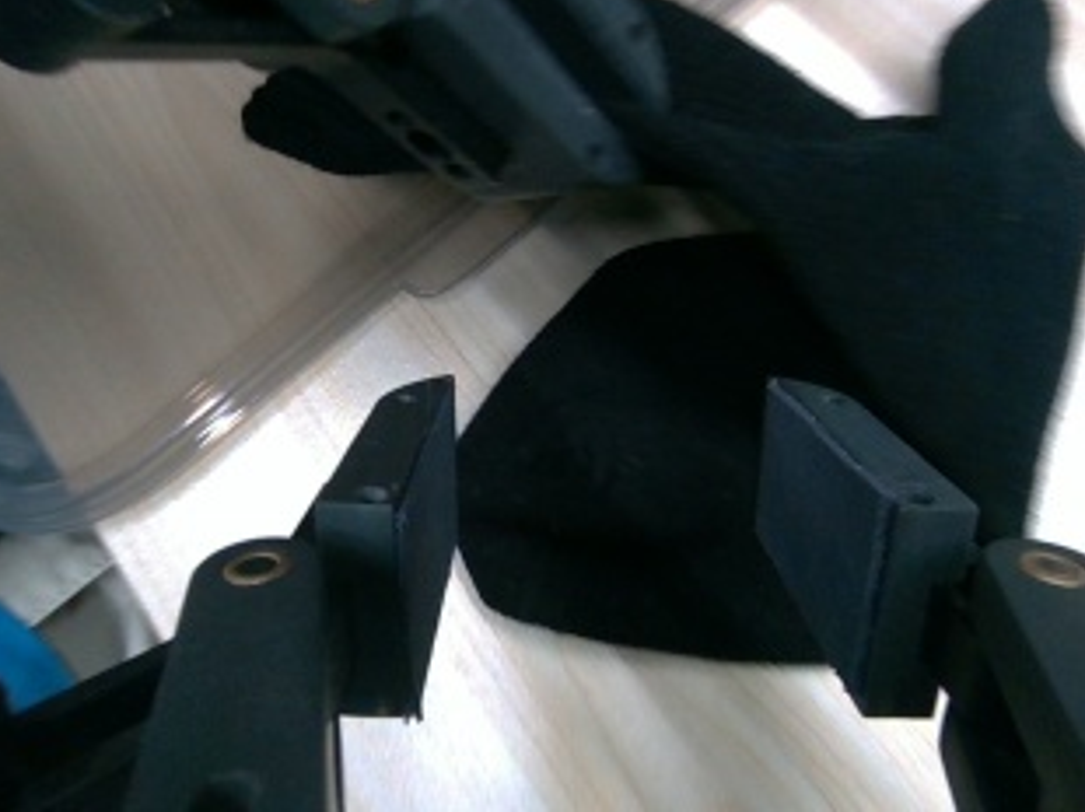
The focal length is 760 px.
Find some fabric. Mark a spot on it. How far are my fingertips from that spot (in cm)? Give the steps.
Where the fingertips would meet: pixel (604, 435), depth ≈ 11.2 cm
Fabric: pixel (894, 295), depth ≈ 13.1 cm
Ahead = object depth - fingertip depth = 13.1 - 11.2 = 1.9 cm
Right of the fingertips ≈ 5.2 cm
Down from the fingertips ≈ -2.3 cm
Distance = sqrt(ahead^2 + right^2 + down^2) = sqrt(1.9^2 + 5.2^2 + (-2.3)^2) = 6.0 cm
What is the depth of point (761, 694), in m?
0.130
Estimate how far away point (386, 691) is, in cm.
7.1
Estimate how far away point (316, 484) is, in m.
0.146
